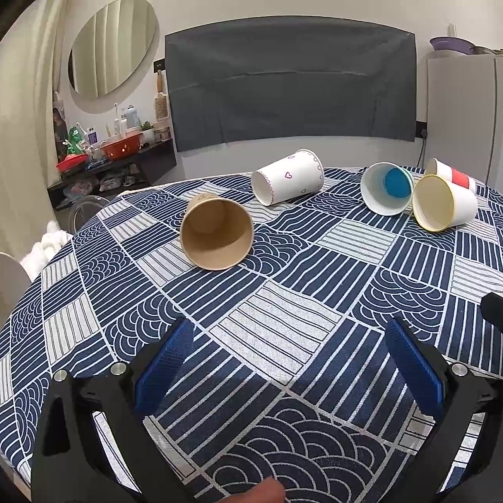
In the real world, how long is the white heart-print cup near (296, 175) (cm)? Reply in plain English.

I make the white heart-print cup near (296, 175) about 10.8 centimeters.

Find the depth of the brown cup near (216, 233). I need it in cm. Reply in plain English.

26.2 centimeters from the camera.

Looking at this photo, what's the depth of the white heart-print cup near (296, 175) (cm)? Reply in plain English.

It's about 32.0 centimeters away.

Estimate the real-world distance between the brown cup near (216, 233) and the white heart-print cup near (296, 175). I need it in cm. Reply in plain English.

Somewhere around 13.8 centimeters.

